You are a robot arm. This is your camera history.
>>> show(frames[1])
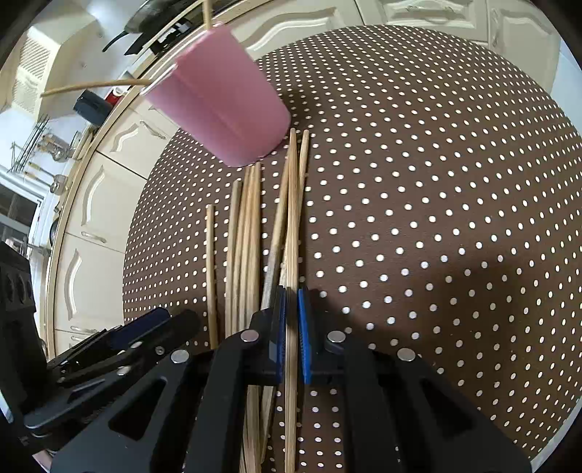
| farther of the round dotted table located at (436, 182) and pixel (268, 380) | round dotted table located at (436, 182) |
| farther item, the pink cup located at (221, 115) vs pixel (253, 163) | pixel (253, 163) |
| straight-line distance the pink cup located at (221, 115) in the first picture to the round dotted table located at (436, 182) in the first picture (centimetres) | 14.5 |
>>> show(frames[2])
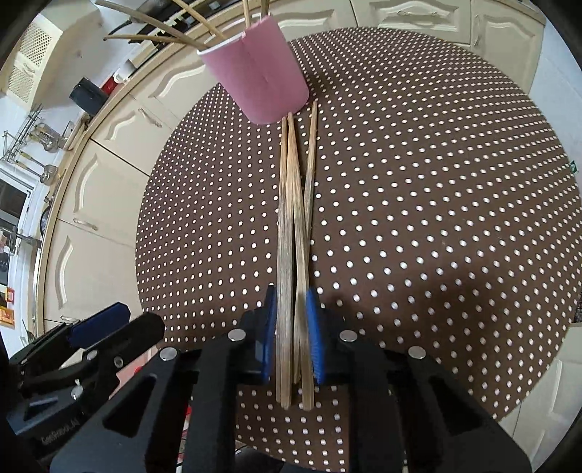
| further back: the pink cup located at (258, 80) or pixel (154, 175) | pixel (154, 175) |
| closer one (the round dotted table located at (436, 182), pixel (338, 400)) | pixel (338, 400) |
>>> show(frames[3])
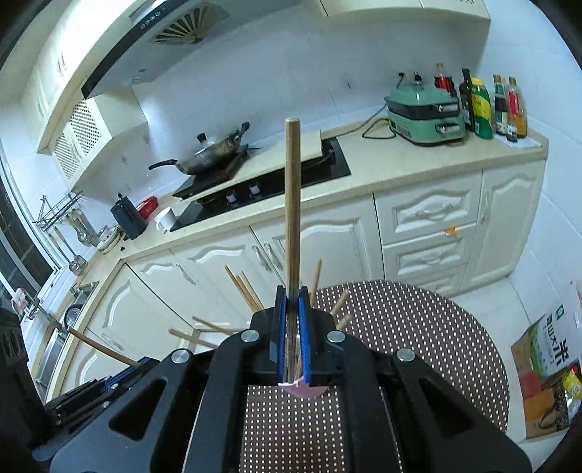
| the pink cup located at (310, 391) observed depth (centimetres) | 27.2 |
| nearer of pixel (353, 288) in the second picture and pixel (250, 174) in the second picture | pixel (353, 288) in the second picture |
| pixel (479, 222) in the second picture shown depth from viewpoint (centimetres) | 11.6 |
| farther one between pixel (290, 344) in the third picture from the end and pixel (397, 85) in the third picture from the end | pixel (397, 85) in the third picture from the end |
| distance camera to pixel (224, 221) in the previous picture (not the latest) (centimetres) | 19.6 |
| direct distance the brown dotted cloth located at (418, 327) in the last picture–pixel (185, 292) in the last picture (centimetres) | 104.7 |
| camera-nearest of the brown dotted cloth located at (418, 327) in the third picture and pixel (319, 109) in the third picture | brown dotted cloth located at (418, 327) in the third picture |
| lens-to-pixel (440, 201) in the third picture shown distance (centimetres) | 58.3 |
